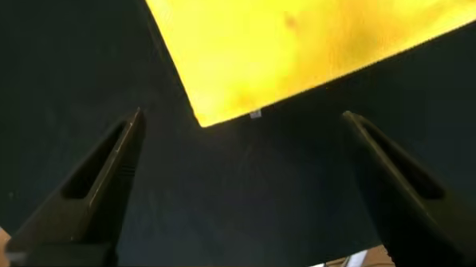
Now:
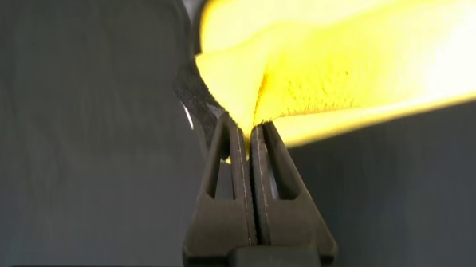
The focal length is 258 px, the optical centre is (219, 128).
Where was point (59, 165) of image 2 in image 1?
[66, 118]
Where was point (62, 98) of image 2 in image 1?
[49, 57]
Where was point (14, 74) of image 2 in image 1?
[4, 45]
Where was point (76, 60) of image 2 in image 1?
[49, 19]
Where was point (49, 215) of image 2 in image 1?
[72, 163]
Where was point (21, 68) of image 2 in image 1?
[8, 38]
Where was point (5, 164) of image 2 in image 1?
[25, 126]
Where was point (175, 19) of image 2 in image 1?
out of view
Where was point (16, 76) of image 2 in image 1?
[6, 46]
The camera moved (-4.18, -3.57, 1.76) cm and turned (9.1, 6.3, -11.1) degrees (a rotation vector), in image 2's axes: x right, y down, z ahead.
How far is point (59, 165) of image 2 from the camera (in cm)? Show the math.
In image 1: (66, 118)
Lens distortion: small
Corrected for the turn = (66, 118) rotated by (-9.1, -6.3, 11.1) degrees = (27, 125)
Parallax in y = 125 - 165 = -40 px
Pixels from centre = 125 - 128 = -3 px
Depth = (focal length * move down - pixels from centre * move ahead) / parallax = (258 * (-3.57) - (-3) * 1.76) / (-40) = (-921.06 - (-5.28)) / (-40) = -915.78 / (-40) = 22.9 cm
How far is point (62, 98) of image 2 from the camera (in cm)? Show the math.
In image 1: (49, 57)
Lens distortion: small
Corrected for the turn = (49, 57) rotated by (-9.1, -6.3, 11.1) degrees = (28, 61)
Parallax in y = 61 - 98 = -37 px
Pixels from centre = 61 - 128 = -67 px
Depth = (focal length * move down - pixels from centre * move ahead) / parallax = (258 * (-3.57) - (-67) * 1.76) / (-37) = (-921.06 - (-117.92)) / (-37) = -803.14 / (-37) = 21.7 cm
